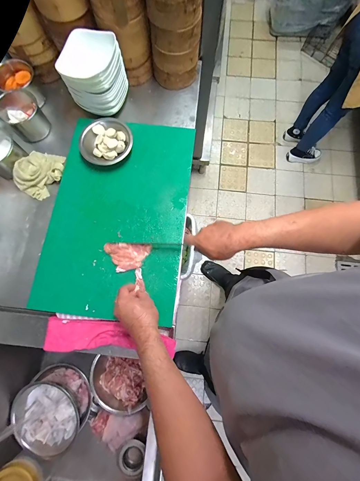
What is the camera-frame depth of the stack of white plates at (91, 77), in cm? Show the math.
Edges: (94, 29), (94, 114)
Real size across the view ≈ 24.4 cm
Size in the image = 114 - 29 = 85 px
Focal length ≈ 220 px
Distance from the camera = focal length × real size / size in the image = 220 × 24.4 / 85 = 63.2 cm
